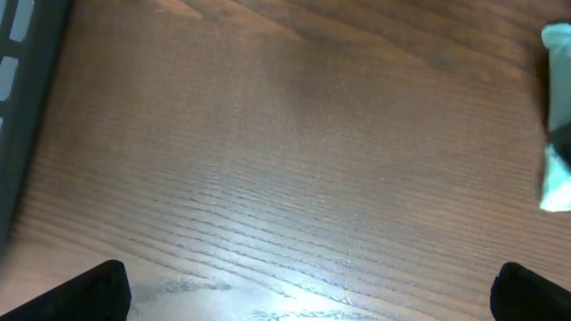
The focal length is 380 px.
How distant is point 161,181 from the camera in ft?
0.914

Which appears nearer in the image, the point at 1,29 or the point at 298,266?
the point at 1,29

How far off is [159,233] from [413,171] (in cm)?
18.7

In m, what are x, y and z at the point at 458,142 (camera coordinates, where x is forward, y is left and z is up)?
(0.262, -0.122, 0.012)

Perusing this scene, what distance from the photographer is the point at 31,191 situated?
0.286 metres

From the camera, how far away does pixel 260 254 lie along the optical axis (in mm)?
278

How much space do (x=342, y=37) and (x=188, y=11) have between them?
10.9 cm

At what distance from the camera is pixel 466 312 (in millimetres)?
270

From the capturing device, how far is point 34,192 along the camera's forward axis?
28.6 cm

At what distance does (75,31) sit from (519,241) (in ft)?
1.147

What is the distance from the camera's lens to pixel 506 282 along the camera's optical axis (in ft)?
0.288

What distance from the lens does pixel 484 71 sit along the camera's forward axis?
0.844 ft

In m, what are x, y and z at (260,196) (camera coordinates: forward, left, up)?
(0.275, 0.017, -0.026)

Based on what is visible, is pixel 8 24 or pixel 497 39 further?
pixel 497 39

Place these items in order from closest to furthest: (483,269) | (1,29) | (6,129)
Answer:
(1,29), (6,129), (483,269)

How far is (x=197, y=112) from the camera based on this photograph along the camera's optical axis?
27.3 cm

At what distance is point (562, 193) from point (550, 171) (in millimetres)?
18

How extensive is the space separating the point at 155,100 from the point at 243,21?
0.083 metres

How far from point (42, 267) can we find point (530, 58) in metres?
0.381

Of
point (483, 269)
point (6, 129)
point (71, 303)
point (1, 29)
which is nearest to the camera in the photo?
point (71, 303)

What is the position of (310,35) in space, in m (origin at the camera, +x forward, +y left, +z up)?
(0.263, -0.017, 0.087)

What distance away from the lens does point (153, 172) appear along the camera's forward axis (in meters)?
0.278
